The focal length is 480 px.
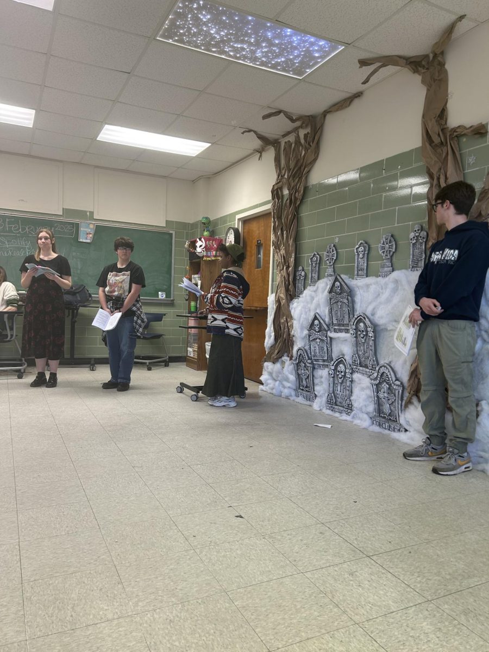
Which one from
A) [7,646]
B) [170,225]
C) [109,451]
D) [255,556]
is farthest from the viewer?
[170,225]

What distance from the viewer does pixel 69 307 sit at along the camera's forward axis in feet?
19.7

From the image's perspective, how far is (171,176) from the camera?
6.95 m

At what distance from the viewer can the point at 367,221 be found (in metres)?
3.84

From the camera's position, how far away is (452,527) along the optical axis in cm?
197

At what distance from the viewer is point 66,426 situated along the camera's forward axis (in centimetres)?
334

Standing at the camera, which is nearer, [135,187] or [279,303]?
[279,303]

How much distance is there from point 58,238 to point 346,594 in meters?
5.98

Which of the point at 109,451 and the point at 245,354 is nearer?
the point at 109,451

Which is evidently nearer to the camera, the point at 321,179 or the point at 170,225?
the point at 321,179

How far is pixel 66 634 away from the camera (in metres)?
1.26

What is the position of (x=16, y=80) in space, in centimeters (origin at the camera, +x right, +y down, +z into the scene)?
(-194, -209, 407)

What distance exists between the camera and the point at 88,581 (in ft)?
4.92

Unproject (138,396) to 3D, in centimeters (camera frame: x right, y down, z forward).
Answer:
(-100, 66, 450)

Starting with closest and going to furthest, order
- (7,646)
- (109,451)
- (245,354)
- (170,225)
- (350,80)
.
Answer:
1. (7,646)
2. (109,451)
3. (350,80)
4. (245,354)
5. (170,225)

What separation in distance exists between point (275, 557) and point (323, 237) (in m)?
3.20

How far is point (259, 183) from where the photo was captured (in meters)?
5.50

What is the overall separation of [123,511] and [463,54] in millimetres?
3343

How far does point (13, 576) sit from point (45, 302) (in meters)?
3.55

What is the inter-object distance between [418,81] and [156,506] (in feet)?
10.8

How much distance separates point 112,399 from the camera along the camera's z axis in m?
4.31

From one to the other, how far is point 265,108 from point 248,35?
3.67 ft

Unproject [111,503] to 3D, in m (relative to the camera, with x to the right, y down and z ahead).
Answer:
(-0.58, 0.78, 2.09)
